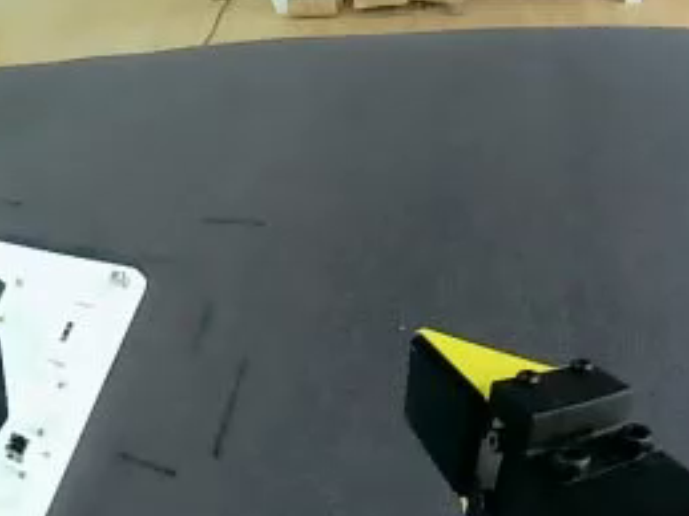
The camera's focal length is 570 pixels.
Depth estimate for pixel column 365, row 235, please. (Unit: mm) 336
From where this photo was taken, how far away is pixel column 559, row 426? (Unit: mm) 83
Given 200 millimetres, is pixel column 280, row 341 nearer the camera than that? No.
Measure how far pixel column 365, row 235 and pixel column 506, row 67 are from each other. (Unit: mm) 162
Judging from the image, how far is pixel column 357, row 192 from pixel column 22, row 152? (Unit: mm) 320
Report the depth value at pixel column 450, row 136. (Unit: mm) 357
